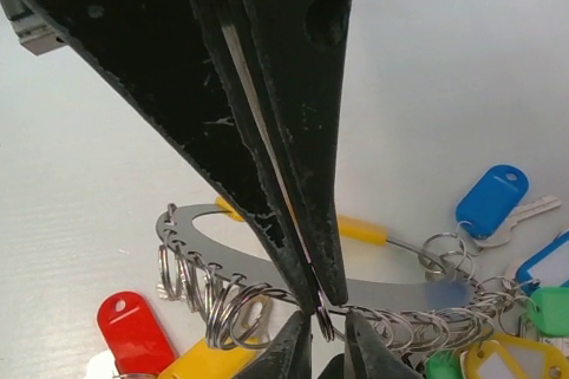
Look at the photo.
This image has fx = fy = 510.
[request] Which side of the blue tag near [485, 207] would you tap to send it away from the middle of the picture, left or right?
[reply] left
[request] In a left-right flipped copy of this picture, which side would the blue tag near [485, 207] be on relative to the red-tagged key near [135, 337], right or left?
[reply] left
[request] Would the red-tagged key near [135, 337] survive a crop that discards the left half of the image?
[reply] no
